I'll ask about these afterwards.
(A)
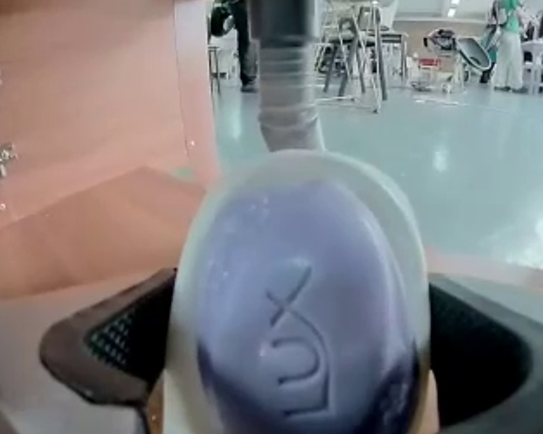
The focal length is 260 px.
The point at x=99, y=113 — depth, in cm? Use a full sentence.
Judging by eye, the point at x=99, y=113 is 27.4 centimetres from the camera.
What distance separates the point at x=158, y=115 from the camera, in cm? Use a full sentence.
The point at x=158, y=115 lies at roughly 34.2 centimetres from the camera.
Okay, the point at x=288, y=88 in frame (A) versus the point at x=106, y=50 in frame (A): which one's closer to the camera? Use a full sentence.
Of the point at x=288, y=88 in frame (A) and the point at x=106, y=50 in frame (A), nearest the camera position is the point at x=288, y=88 in frame (A).
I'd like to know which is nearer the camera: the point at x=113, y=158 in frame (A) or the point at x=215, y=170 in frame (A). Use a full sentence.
Comparing the point at x=113, y=158 in frame (A) and the point at x=215, y=170 in frame (A), the smaller distance from the camera belongs to the point at x=113, y=158 in frame (A).
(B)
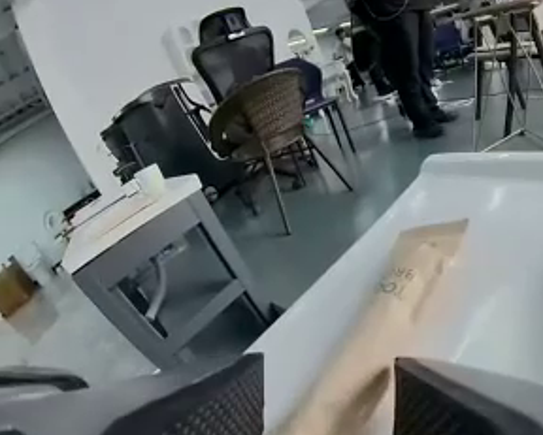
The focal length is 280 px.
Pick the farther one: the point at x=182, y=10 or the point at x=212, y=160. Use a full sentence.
Between the point at x=182, y=10 and the point at x=212, y=160, the more distant from the lens is the point at x=182, y=10.
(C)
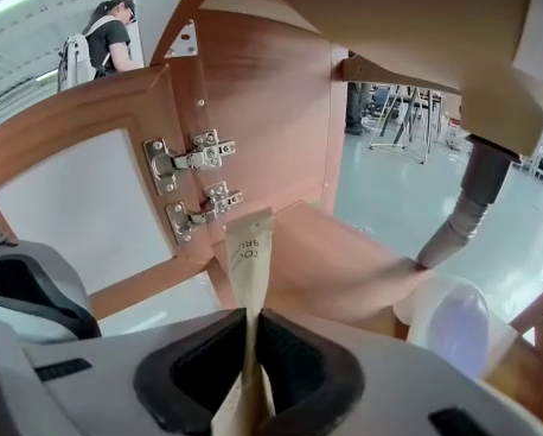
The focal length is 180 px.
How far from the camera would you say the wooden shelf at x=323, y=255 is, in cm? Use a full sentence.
The wooden shelf at x=323, y=255 has a depth from the camera of 25.8 centimetres.
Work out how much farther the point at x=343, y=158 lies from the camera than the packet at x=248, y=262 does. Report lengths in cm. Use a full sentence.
With the packet at x=248, y=262 set to zero depth, the point at x=343, y=158 sits at 106.3 centimetres.
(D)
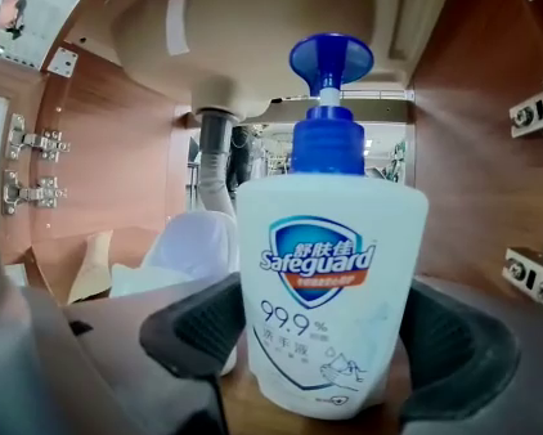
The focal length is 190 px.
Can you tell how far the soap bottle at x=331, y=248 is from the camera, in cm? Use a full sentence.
The picture puts the soap bottle at x=331, y=248 at a depth of 5.9 centimetres.
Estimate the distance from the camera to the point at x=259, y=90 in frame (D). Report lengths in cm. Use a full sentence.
The distance between the lens and the point at x=259, y=90 in frame (D) is 22.9 centimetres.
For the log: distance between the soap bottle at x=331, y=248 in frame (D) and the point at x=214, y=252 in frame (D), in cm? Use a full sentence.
The estimated distance from the point at x=214, y=252 in frame (D) to the soap bottle at x=331, y=248 in frame (D) is 11.3 centimetres.
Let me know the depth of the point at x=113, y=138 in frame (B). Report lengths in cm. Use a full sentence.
The picture puts the point at x=113, y=138 in frame (B) at a depth of 242.1 centimetres.
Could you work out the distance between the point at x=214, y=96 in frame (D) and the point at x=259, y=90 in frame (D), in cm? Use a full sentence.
Between the point at x=214, y=96 in frame (D) and the point at x=259, y=90 in frame (D), the distance is 6.3 centimetres.
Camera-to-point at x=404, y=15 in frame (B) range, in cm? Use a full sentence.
The depth of the point at x=404, y=15 in frame (B) is 130.6 centimetres.
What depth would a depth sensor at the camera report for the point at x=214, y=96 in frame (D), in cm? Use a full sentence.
The camera is separated from the point at x=214, y=96 in frame (D) by 20.3 centimetres.
